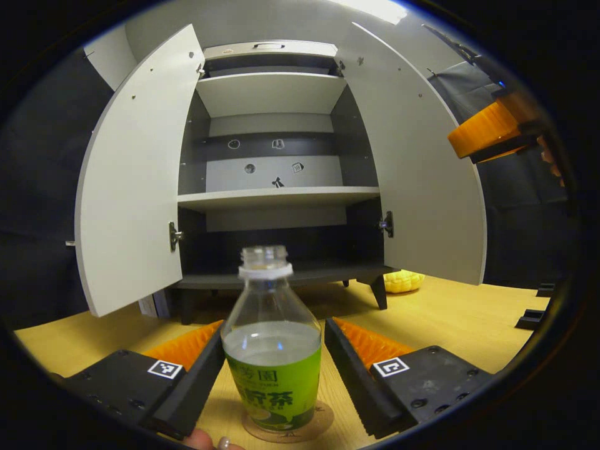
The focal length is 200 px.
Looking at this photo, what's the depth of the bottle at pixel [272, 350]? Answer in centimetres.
9.2 cm from the camera.
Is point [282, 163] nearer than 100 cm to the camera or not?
Yes.
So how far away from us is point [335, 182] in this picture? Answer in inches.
About 28.2 in.
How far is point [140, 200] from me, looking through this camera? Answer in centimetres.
I'd say 24.0 cm.
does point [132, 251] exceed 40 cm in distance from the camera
No.
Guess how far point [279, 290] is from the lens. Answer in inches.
It's 4.4 in away.
